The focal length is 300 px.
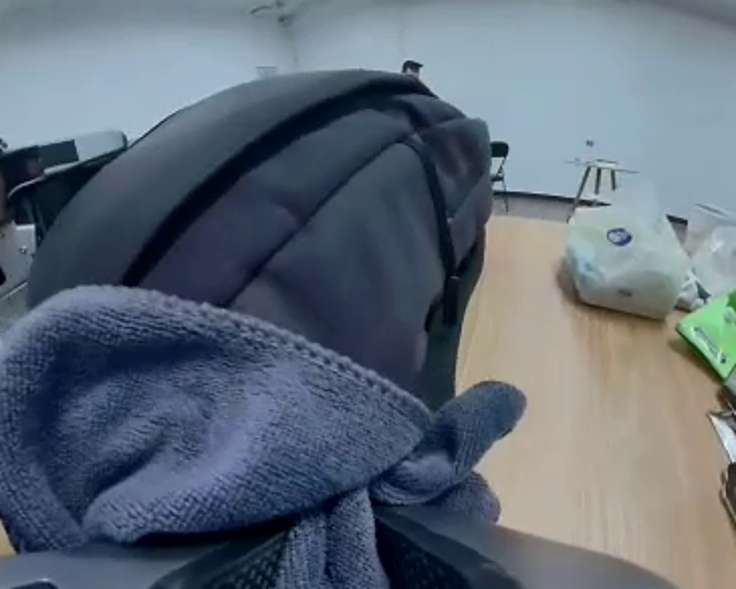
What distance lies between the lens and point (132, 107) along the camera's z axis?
253.2cm

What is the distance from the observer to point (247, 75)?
3754 millimetres

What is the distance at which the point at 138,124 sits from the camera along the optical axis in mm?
2629

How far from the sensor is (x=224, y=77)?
3.46m

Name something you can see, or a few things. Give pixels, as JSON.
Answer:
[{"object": "blue-grey cloth", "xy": [210, 424]}]
